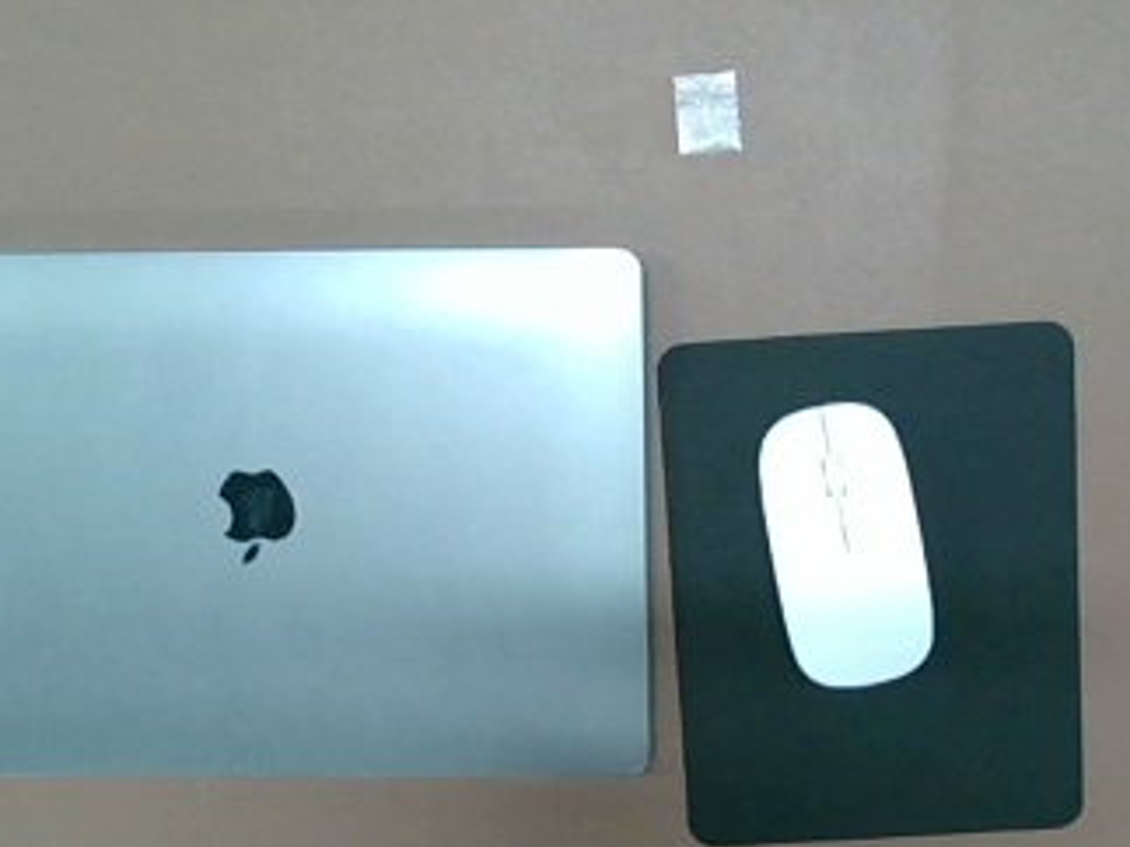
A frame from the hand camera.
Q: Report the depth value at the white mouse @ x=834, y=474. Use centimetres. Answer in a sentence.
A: From the viewpoint of this photo, the white mouse @ x=834, y=474 is 53.2 cm away.
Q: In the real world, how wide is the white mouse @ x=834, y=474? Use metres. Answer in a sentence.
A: The span of the white mouse @ x=834, y=474 from edge to edge is 0.058 m.
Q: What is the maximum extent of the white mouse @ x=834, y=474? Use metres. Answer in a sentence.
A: The maximum extent of the white mouse @ x=834, y=474 is roughly 0.114 m.
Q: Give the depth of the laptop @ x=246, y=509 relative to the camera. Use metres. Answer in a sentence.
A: The distance between the lens and the laptop @ x=246, y=509 is 0.530 m.
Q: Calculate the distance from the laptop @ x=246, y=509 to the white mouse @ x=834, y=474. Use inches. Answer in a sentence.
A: Measured in 3D, the distance from the laptop @ x=246, y=509 to the white mouse @ x=834, y=474 is 9.1 in.
